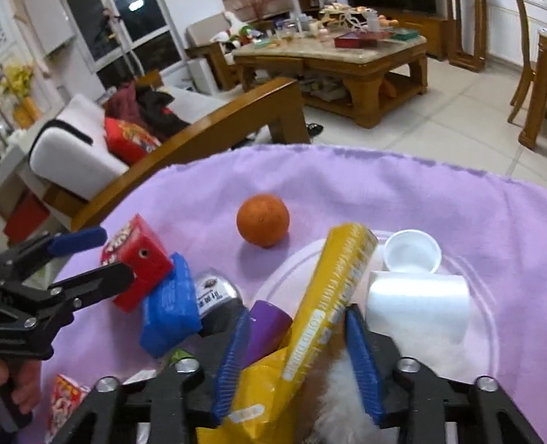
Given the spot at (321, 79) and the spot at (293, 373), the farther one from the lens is the spot at (321, 79).
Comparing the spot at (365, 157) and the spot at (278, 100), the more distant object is the spot at (278, 100).
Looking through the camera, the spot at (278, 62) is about 1.70 m away.
